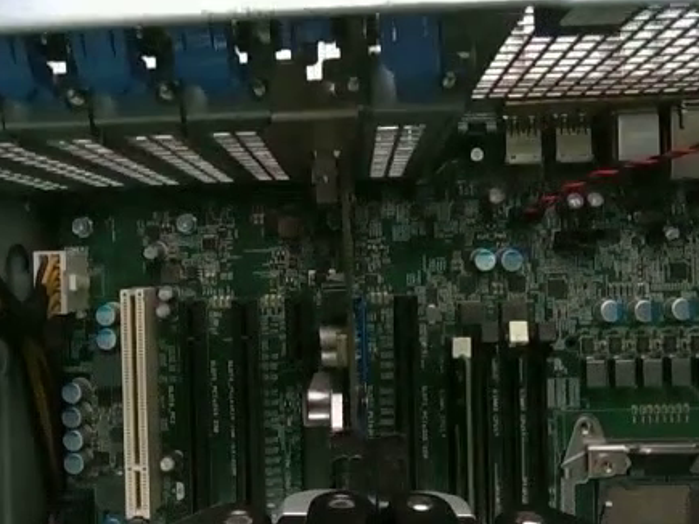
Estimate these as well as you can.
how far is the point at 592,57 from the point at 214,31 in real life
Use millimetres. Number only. 104
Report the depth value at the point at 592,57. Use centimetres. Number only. 17.1
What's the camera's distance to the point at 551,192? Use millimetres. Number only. 240
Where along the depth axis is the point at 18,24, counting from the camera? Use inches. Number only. 3.8
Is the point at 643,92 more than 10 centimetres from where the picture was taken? yes
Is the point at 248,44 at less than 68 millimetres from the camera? no
